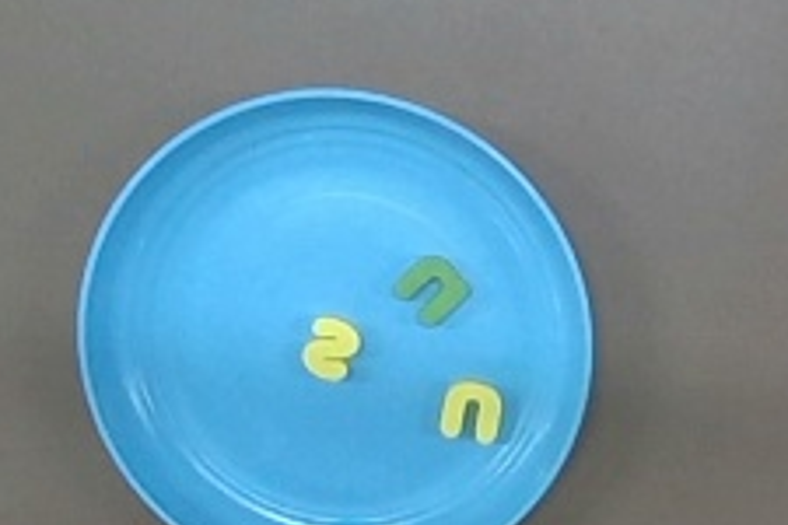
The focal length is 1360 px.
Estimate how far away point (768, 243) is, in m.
0.550
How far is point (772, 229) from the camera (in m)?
0.549
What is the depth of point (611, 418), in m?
0.566
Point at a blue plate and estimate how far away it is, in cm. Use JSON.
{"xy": [337, 299], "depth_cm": 54.3}
